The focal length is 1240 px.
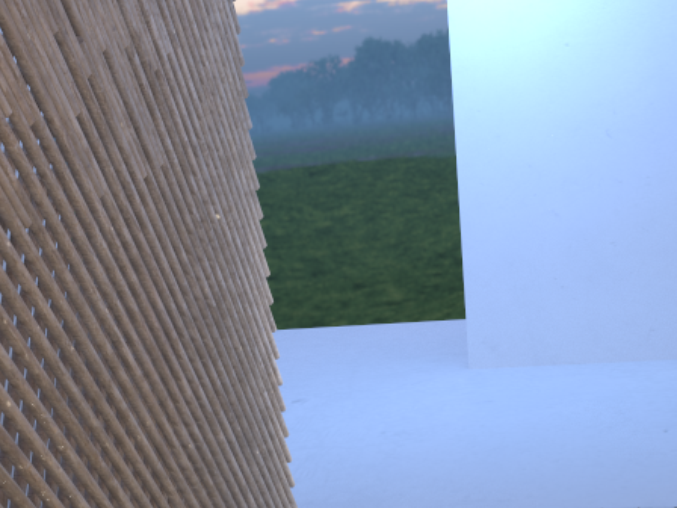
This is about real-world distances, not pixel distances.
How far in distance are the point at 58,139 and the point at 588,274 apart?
682 cm

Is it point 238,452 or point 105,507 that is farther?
point 238,452

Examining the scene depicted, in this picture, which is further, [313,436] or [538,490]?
[313,436]

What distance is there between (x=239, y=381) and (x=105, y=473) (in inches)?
65.2

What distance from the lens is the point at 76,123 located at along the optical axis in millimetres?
3257

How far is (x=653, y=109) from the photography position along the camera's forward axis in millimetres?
9303

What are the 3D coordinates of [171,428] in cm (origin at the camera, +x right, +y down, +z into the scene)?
(-52, 53, 392)

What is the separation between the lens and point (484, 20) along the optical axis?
9.53 meters

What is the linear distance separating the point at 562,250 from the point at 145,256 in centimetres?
621

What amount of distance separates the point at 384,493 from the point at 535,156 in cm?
371

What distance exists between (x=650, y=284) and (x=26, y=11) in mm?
7034

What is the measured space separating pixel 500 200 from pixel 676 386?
198cm

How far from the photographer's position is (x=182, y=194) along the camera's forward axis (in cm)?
424

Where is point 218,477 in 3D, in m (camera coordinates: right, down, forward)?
(-0.41, 0.73, 4.20)

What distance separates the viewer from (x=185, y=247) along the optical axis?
13.7 ft

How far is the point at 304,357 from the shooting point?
11047mm

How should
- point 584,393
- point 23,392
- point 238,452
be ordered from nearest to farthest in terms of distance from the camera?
point 23,392 → point 238,452 → point 584,393

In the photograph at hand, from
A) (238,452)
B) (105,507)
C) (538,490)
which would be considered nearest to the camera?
(105,507)

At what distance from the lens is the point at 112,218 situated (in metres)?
3.49

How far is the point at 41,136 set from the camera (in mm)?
3051

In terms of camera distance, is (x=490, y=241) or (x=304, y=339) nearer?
(x=490, y=241)

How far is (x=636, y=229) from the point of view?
30.8ft

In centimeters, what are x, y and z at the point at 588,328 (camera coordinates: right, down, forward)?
(187, 54, 955)
